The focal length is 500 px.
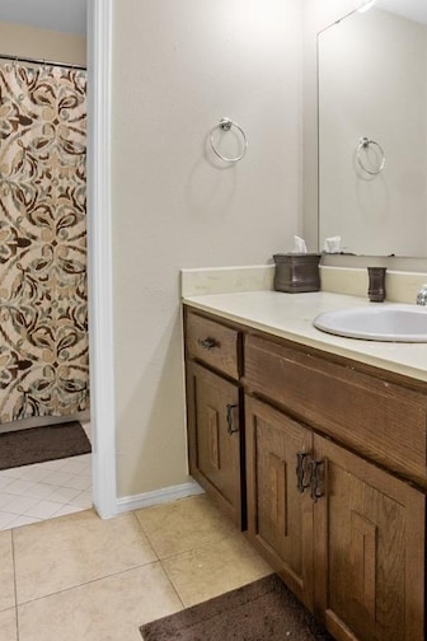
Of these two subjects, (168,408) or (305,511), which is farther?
(168,408)

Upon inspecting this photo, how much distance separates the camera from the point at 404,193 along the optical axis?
1.71 m

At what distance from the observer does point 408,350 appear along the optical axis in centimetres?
103

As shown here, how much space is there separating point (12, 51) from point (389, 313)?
285cm

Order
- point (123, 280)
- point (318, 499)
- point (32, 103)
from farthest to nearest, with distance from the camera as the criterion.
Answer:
1. point (32, 103)
2. point (123, 280)
3. point (318, 499)

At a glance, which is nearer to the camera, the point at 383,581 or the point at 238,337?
the point at 383,581

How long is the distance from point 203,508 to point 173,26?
75.6 inches

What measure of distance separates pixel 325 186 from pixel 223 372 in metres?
0.94

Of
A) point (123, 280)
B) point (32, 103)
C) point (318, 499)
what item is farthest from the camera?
point (32, 103)

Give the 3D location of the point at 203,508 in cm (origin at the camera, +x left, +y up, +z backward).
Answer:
(2, -71, -213)

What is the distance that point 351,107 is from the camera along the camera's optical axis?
1.89 metres

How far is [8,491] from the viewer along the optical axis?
237cm

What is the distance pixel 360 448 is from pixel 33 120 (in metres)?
2.57

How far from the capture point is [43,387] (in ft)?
9.98

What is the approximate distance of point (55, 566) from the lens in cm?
183

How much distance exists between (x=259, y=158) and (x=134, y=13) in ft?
2.49

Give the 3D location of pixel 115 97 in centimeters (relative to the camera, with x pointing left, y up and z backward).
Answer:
(37, 86, -184)

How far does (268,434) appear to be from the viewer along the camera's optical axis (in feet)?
4.87

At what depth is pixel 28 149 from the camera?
2818 millimetres

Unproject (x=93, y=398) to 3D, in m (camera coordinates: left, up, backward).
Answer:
(0.45, -0.28, -2.05)

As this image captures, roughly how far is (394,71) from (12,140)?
208cm

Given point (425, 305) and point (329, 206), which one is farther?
point (329, 206)

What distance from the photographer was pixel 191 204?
2.04m
